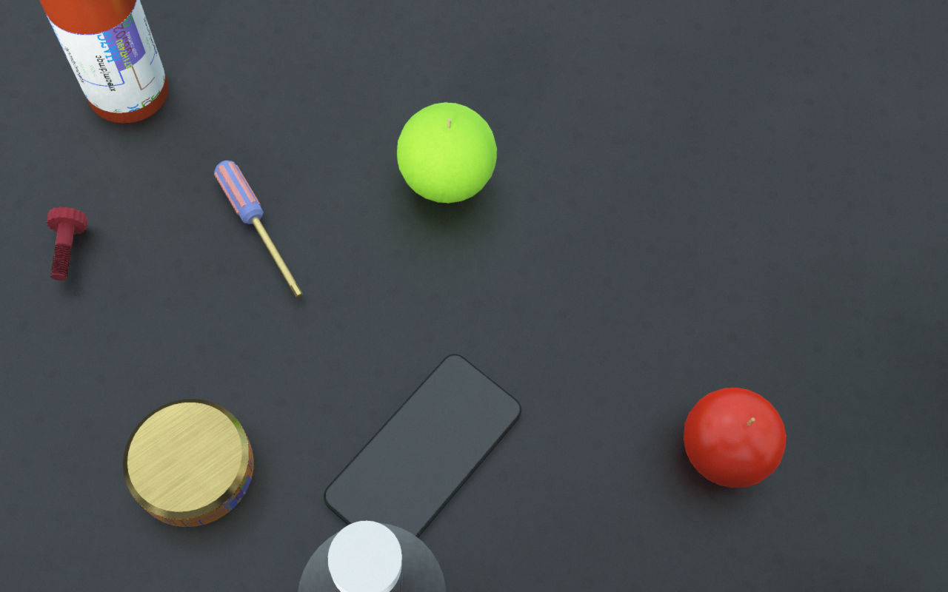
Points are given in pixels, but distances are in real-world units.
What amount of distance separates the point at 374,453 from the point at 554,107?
13.55 inches

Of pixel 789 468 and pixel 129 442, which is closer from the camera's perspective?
pixel 129 442

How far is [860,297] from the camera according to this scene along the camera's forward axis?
0.81 metres

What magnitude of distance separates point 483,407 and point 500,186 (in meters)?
0.20

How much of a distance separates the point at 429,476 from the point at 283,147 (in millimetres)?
306

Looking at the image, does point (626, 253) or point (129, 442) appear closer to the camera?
point (129, 442)

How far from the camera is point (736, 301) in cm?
80.6

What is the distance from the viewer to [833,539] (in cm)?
73.1

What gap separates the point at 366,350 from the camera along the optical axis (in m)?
0.77

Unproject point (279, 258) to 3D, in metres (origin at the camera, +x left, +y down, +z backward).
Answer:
(0.151, -0.029, -0.781)

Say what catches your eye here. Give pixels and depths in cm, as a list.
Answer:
- screwdriver (249, 211): 79.0 cm
- bolt (65, 231): 77.1 cm

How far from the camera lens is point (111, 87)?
79.3 centimetres

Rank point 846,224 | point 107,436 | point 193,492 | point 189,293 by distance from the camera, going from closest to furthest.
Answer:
point 193,492 → point 107,436 → point 189,293 → point 846,224

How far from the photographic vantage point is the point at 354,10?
90.1 centimetres

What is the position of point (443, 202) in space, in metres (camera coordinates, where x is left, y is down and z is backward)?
(0.024, -0.075, -0.800)

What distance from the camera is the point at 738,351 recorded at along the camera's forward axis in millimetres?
788

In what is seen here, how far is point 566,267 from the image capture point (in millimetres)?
809

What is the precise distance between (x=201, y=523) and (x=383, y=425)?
14.3 centimetres
